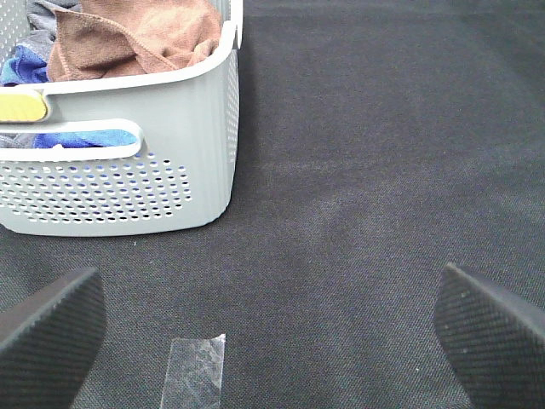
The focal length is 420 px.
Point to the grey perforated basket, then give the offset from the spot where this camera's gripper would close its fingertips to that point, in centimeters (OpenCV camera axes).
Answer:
(171, 170), offset (-8.2, -4.4, 22.7)

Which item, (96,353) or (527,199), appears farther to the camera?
(527,199)

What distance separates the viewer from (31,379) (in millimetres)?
86

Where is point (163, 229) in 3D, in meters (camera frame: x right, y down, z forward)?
(-0.106, 0.043, 0.414)

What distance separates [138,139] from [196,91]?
0.057m

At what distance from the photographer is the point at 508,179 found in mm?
472

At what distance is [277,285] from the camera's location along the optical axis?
15.25 inches

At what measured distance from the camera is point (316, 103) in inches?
21.91

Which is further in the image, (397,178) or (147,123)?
(397,178)

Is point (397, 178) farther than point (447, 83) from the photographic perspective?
No

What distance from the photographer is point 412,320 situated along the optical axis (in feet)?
1.203

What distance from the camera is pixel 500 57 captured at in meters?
0.625

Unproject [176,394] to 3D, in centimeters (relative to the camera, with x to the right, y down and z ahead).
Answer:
(-7.3, 16.1, 32.8)

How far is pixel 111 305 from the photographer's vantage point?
37.5 cm

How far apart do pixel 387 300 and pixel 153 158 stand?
23.8 cm

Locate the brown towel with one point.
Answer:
(137, 38)

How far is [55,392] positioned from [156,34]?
45.0 centimetres

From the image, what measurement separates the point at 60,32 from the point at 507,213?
1.622ft

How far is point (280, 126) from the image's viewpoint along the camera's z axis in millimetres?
527
